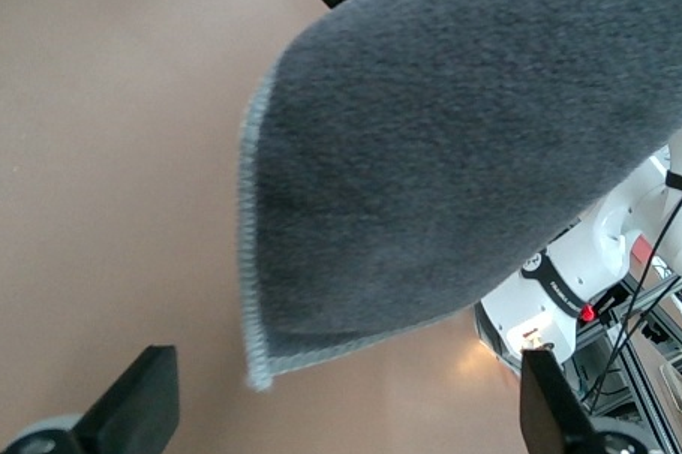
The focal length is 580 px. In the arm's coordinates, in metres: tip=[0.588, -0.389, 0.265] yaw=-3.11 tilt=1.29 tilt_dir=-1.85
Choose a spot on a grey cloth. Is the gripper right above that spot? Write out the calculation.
Grey cloth: pixel (534, 90)
Where the gripper would land: below the image
Offset right in the image ≈ -0.011 m
Offset up in the image ≈ 0.041 m
Image right, in the arm's axes = (cos(yaw), sin(yaw)) = (cos(-3.11), sin(-3.11)) = (-1.000, -0.032)
Image up, in the arm's axes = (-sin(yaw), cos(yaw)) = (0.032, -1.000)
Move = offset right × image right + offset up × image up = -0.011 × (-1.000, -0.032) + 0.041 × (0.032, -1.000) = (0.012, -0.041) m
Goal = tip + move = (0.588, -0.389) + (0.012, -0.041) = (0.600, -0.430) m
Length of the move = √(0.012² + (-0.041)²) = 0.043 m
Lined up (within 0.02 m)? 0.043 ≥ 0.02, so no
